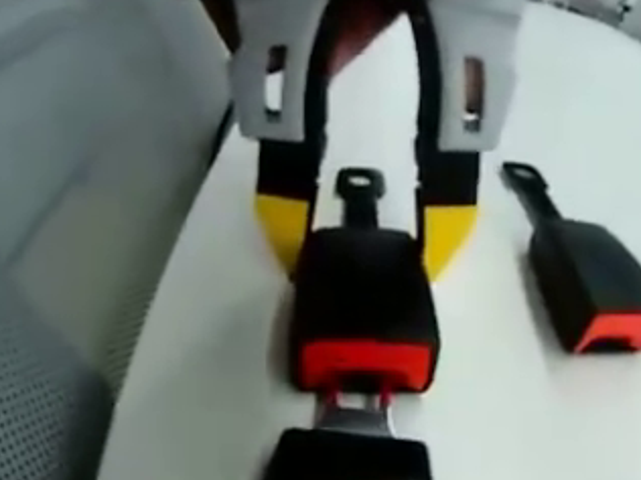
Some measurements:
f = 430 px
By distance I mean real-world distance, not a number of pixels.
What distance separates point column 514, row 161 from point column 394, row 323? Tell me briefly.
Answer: It's about 20.8 cm.
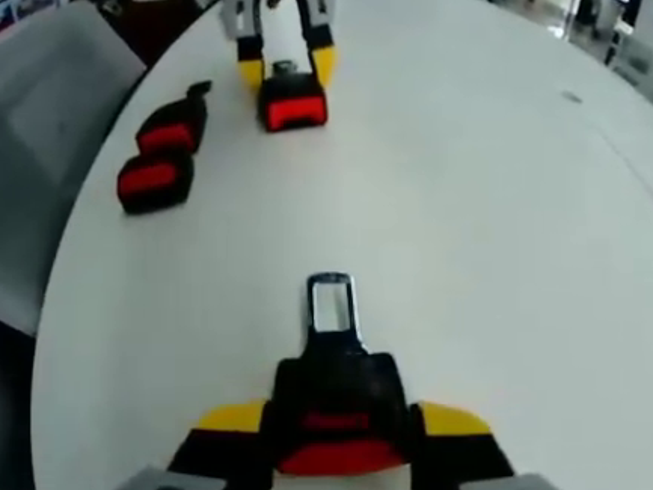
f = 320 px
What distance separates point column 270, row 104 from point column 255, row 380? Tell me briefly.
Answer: It's about 19.1 cm.
